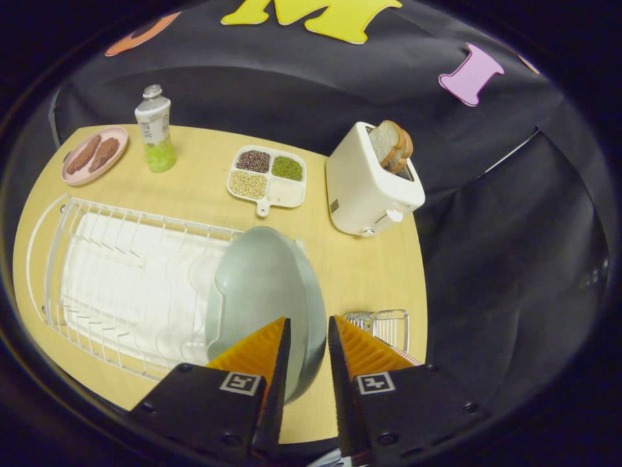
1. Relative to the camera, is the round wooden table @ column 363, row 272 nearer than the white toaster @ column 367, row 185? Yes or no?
no
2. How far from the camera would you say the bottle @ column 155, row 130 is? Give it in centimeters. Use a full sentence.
The z-distance from the camera to the bottle @ column 155, row 130 is 24.7 cm.
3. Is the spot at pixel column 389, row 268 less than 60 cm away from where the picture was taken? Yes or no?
yes
